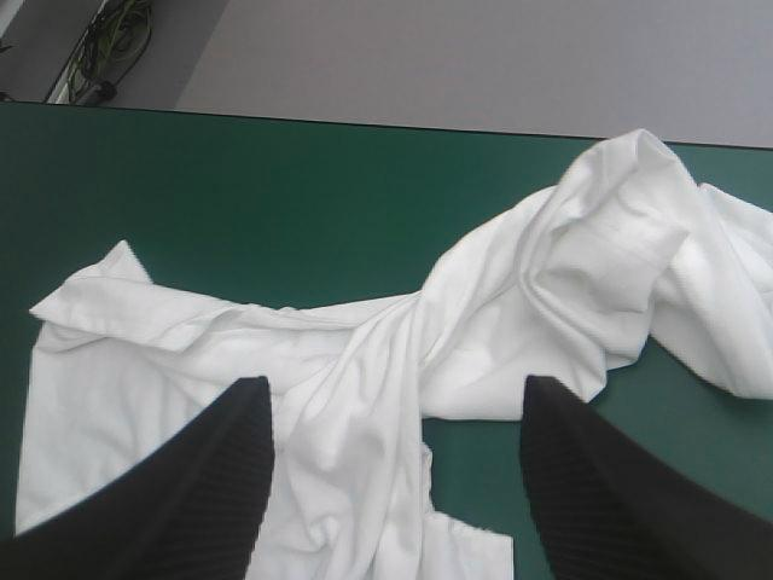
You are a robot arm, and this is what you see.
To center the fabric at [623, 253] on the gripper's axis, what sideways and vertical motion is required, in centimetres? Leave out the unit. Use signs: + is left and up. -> (-12.3, -3.4)
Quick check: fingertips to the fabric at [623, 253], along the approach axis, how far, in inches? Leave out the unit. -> 7.6
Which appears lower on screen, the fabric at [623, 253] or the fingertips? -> the fingertips
